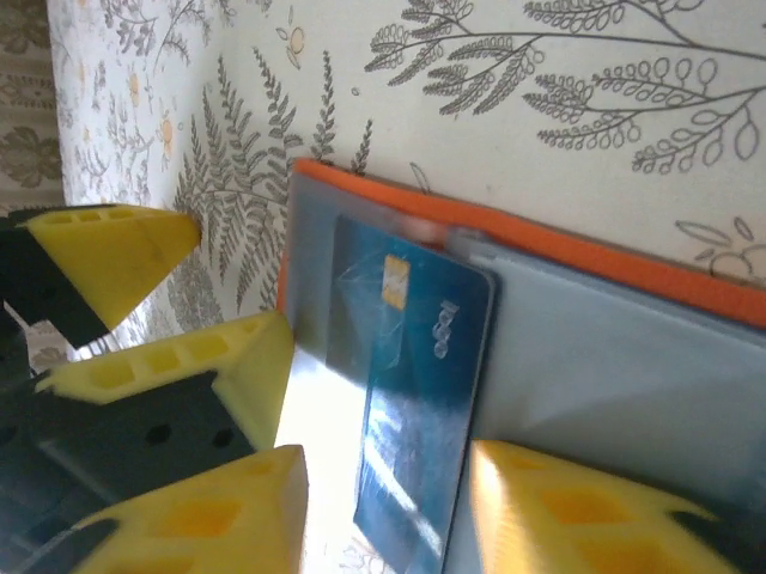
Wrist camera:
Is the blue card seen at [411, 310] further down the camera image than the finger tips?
No.
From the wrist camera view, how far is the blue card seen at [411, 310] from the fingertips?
About 1.4 inches.
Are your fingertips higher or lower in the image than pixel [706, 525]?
Higher.
